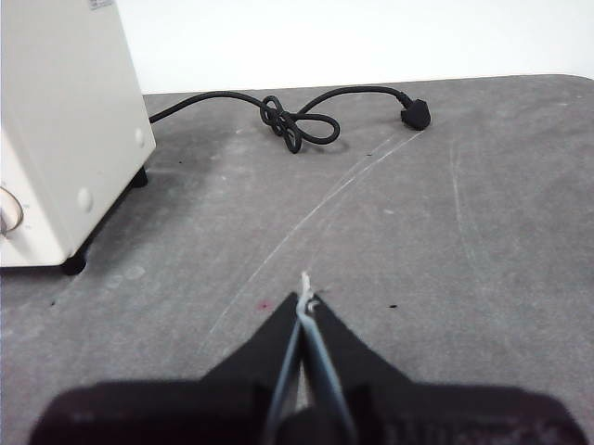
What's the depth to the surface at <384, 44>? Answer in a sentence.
Relative to the camera, the surface at <384, 44> sits at a depth of 693 millimeters.
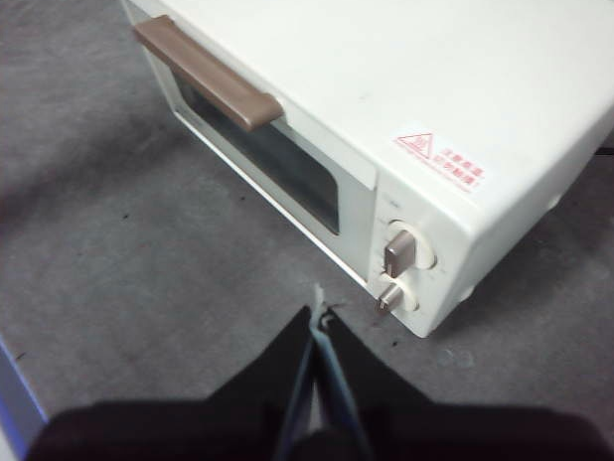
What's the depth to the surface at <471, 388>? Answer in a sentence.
Relative to the camera, the surface at <471, 388> sits at a depth of 369 millimeters.
